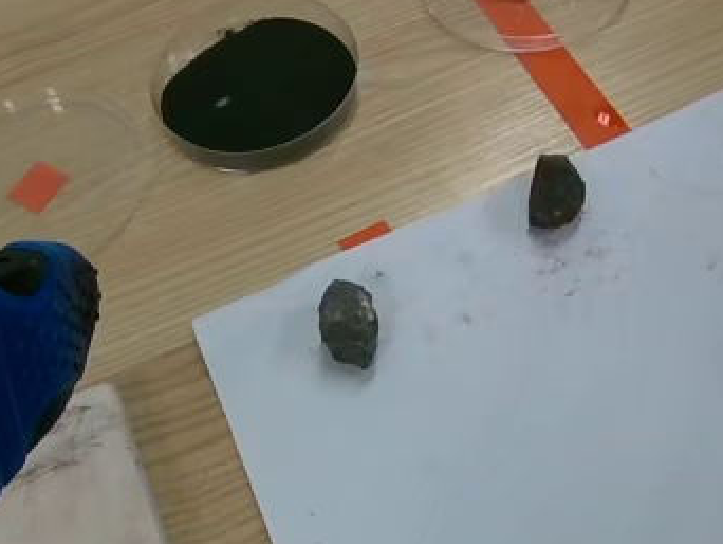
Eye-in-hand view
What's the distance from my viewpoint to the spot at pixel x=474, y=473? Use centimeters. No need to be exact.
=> 26
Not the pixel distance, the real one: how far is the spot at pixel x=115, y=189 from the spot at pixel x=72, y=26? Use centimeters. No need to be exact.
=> 10
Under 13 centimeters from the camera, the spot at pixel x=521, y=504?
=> nope
